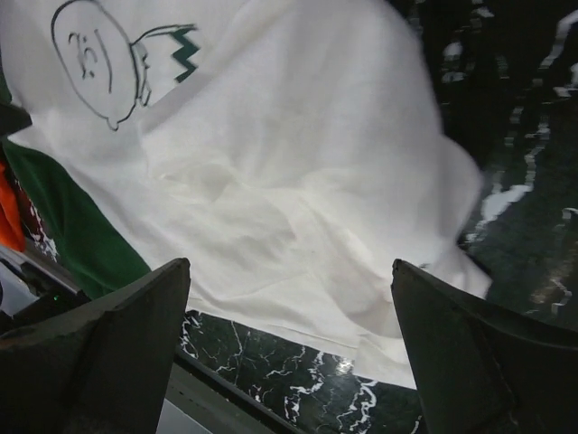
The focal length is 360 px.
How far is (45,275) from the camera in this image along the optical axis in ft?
1.86

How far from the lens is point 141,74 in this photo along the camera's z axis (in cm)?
27.2

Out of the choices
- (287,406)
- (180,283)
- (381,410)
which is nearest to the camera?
(180,283)

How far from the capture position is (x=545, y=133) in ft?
0.56

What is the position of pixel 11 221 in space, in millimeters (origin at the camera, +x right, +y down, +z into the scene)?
(-406, 0, 505)

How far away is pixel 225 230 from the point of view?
30.5 cm

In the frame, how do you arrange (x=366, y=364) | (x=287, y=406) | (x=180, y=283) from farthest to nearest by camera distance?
(x=287, y=406) > (x=366, y=364) > (x=180, y=283)

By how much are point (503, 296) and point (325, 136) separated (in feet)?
0.50

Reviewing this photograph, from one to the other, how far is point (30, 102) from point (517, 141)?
17.15 inches

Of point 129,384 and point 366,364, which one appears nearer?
point 129,384

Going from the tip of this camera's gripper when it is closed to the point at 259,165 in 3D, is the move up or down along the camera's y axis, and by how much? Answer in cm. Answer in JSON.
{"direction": "up", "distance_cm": 4.8}

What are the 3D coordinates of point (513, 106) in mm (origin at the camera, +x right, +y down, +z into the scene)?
(108, -56, 170)

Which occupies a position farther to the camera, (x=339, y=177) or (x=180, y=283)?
(x=339, y=177)

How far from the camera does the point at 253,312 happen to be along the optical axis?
33.2cm

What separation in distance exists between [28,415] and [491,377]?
0.09m

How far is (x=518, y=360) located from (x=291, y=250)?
218 mm

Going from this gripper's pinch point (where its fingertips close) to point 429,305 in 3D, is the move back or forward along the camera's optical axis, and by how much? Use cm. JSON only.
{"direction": "back", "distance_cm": 4.2}

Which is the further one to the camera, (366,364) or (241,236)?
(241,236)

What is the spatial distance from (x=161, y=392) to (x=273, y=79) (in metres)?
0.13

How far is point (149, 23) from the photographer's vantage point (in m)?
0.25

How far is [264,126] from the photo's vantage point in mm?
169

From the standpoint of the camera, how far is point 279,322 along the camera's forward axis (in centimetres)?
32.3

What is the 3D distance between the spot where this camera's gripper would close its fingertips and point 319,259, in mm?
104

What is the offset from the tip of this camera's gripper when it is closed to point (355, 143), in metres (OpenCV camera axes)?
(0.030, -0.055, 0.013)

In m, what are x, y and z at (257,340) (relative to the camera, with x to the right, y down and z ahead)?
(-0.036, 0.125, 0.370)

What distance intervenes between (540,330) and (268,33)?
149 mm

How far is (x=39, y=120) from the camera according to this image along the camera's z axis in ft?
1.21
